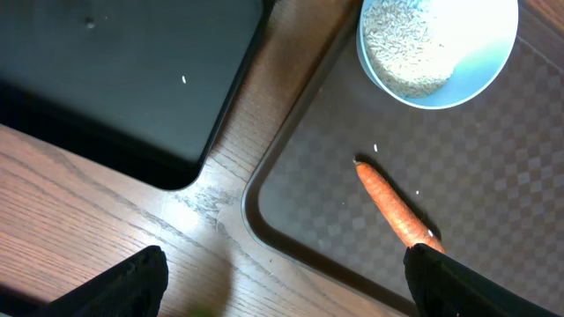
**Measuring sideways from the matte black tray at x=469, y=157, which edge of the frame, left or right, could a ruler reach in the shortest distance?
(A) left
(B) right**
B

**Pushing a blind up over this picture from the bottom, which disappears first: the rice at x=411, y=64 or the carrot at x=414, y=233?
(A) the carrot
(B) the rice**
A

